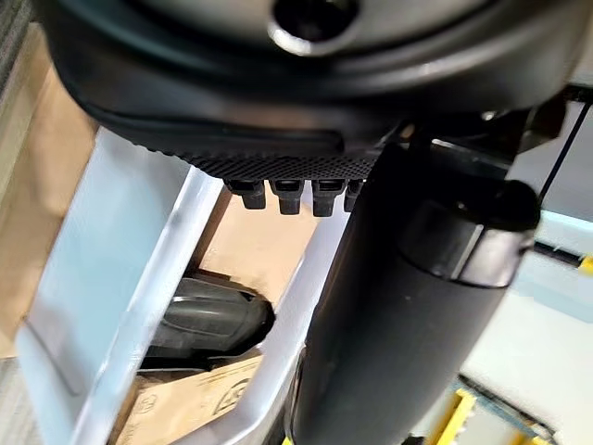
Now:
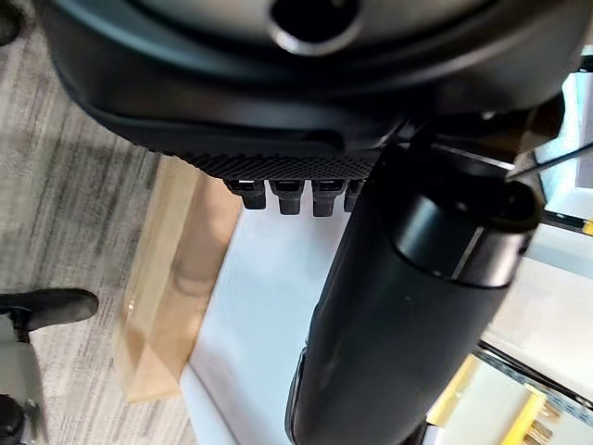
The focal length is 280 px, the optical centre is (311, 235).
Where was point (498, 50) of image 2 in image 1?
on the gripper
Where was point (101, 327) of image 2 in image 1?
out of view
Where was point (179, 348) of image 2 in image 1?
[15, 302]
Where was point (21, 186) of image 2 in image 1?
out of view
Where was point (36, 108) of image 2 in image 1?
out of view
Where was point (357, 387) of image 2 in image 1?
on the gripper
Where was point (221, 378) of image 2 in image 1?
[59, 324]
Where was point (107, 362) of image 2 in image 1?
out of view
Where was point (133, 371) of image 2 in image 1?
out of view
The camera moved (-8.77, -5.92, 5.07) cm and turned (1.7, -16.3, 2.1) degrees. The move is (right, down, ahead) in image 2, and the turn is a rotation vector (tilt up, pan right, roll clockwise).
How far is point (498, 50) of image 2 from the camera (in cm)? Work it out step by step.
Match in image 1: it moves with the camera, so can't triangulate
Depth by eye ~ 3.7 cm
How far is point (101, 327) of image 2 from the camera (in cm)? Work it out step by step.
Match in image 1: out of view, so can't triangulate
Depth by eye ~ 55.8 cm
